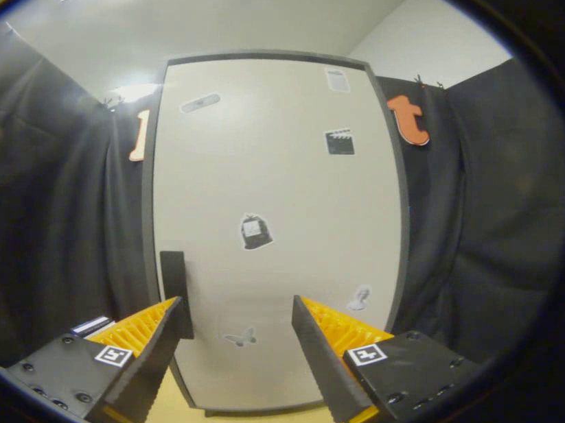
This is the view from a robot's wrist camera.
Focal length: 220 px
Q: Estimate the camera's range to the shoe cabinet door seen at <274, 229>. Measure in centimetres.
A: 26.7 centimetres
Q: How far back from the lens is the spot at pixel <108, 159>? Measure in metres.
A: 0.781 metres
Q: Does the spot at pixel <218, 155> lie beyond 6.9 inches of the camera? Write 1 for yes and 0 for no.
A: 1
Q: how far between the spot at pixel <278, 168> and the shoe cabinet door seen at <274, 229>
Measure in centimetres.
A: 8.4 centimetres
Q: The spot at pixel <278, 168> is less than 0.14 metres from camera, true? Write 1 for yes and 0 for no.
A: 0
